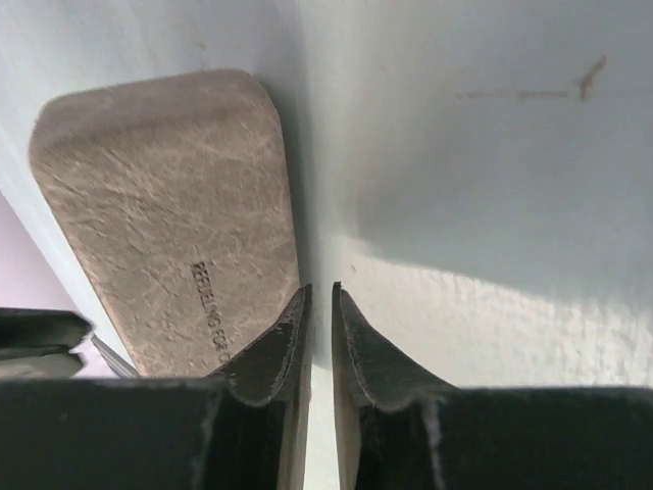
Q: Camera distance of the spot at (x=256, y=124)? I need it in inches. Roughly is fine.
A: about 5 in
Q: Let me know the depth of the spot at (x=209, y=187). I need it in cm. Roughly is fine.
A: about 13 cm
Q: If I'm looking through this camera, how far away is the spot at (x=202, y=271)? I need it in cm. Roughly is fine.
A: about 14 cm
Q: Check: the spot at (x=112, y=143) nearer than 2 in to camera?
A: no
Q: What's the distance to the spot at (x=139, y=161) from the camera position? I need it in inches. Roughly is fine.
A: about 5 in
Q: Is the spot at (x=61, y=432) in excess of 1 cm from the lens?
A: yes
